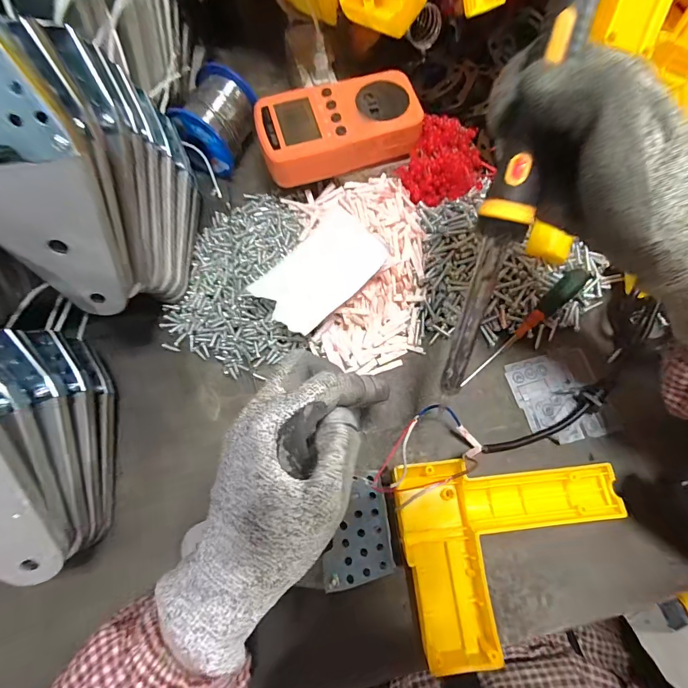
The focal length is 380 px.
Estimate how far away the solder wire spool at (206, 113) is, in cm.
32.8
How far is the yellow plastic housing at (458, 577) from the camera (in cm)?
25.2
